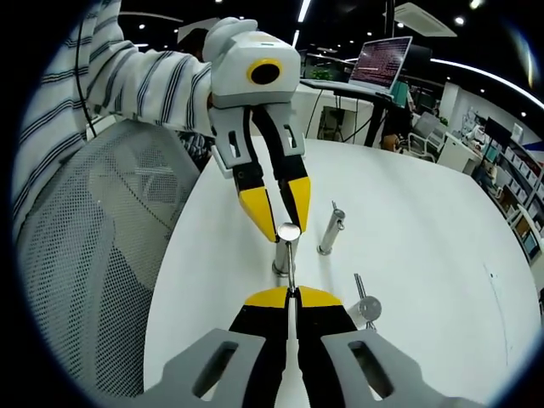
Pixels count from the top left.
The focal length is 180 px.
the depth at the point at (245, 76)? around 0.11 m
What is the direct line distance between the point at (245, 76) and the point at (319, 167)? around 0.27 m
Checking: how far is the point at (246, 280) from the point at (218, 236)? around 0.07 m
